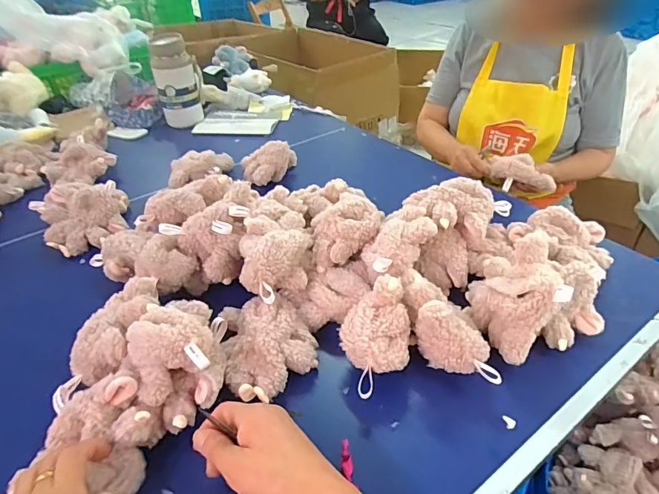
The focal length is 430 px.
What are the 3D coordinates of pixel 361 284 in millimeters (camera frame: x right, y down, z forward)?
(39, 46, 536)

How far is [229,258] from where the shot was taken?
57.0 cm

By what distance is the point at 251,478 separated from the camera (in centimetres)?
33.2

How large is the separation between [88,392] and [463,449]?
368mm

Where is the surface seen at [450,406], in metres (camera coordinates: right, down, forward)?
(0.128, 0.168, 0.456)

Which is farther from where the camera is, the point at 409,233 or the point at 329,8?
the point at 329,8

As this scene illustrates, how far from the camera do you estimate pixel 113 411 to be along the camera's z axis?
0.415 metres

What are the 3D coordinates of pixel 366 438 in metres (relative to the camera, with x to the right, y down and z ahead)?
(0.037, 0.192, 0.433)

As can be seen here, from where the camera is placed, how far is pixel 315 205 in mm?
665

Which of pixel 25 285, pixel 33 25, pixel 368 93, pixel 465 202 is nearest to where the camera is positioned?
pixel 465 202

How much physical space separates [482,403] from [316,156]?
0.634 m

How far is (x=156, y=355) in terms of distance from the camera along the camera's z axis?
1.335ft

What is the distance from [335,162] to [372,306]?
514 mm

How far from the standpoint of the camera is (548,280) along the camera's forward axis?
45.1 cm

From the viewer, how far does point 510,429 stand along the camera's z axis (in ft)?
1.423

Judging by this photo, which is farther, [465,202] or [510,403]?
[465,202]

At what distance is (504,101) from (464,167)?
19.1 centimetres

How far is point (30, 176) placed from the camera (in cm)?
87.4

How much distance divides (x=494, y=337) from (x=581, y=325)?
0.107 m

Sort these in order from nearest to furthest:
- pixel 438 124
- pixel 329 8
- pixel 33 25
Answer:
1. pixel 438 124
2. pixel 33 25
3. pixel 329 8

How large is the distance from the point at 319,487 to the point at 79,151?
2.748ft

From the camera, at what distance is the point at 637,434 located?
2.469 ft

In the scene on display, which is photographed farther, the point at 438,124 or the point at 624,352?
the point at 438,124
